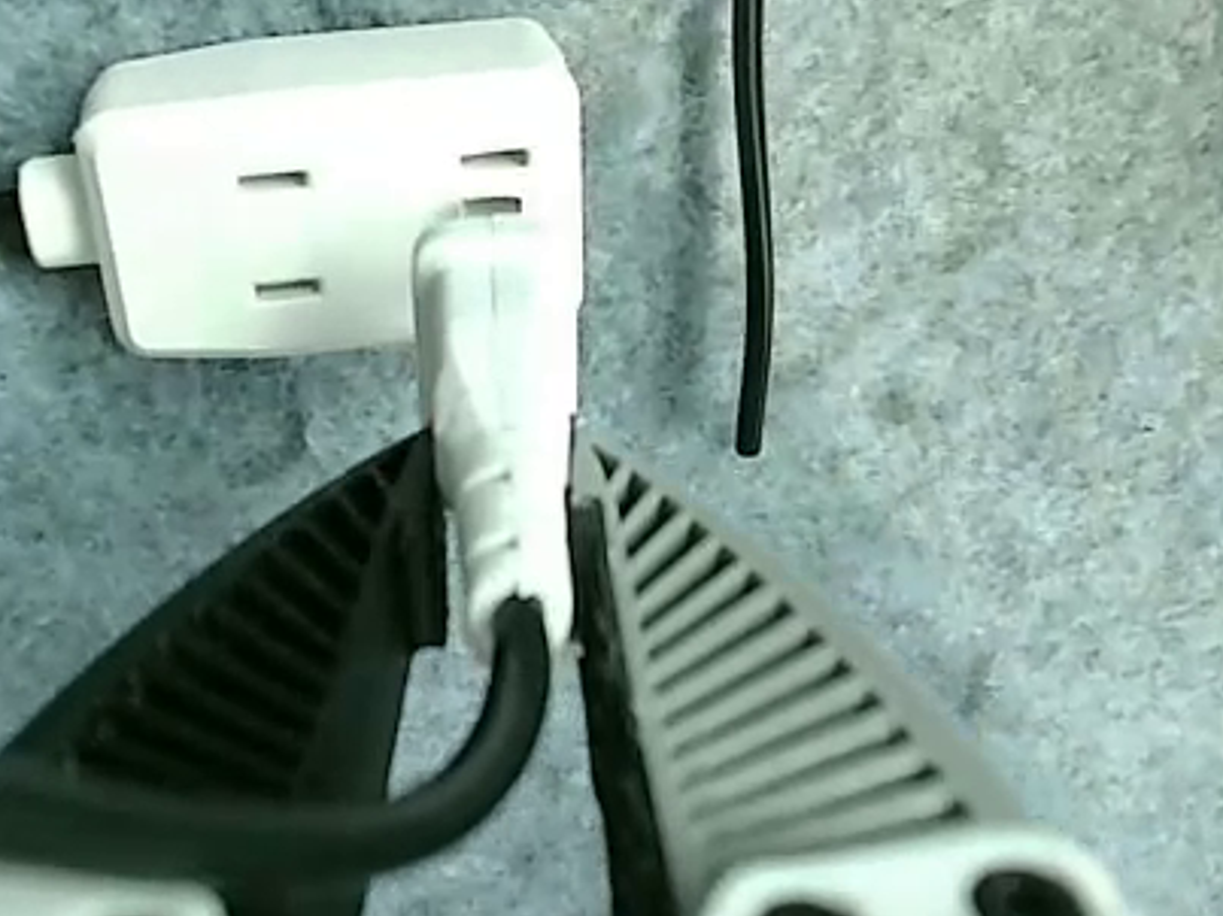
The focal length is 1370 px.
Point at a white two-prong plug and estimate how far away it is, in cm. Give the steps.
Pixel: (487, 353)
Opposite edges: (468, 215), (524, 596)
Span in pixels = √((524 − 468)² + (596 − 215)²) = 385 px
Physical span ≈ 3.4 cm
Depth = focal length × physical span ÷ span in pixels = 1370 × 3.4 ÷ 385 = 12.1 cm
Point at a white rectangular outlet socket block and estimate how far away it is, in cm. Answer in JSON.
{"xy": [283, 201], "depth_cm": 13.6}
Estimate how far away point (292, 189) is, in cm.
13.5
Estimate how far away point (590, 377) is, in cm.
17.7
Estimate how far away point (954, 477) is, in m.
0.203
